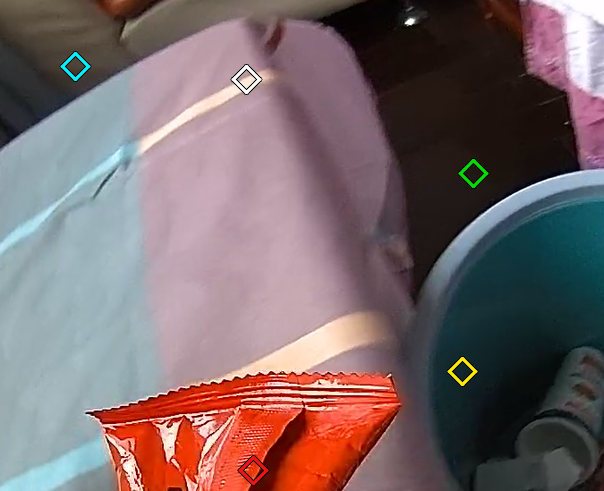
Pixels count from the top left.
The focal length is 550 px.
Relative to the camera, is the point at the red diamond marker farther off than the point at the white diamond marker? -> no
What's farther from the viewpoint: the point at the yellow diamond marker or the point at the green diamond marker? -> Between the point at the yellow diamond marker and the point at the green diamond marker, the one lying at greater depth is the point at the green diamond marker.
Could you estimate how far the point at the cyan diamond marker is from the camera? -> The camera's distance to the point at the cyan diamond marker comes out to 41.4in.
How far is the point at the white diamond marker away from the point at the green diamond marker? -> The real-world distance between the point at the white diamond marker and the point at the green diamond marker is approximately 26.4in.
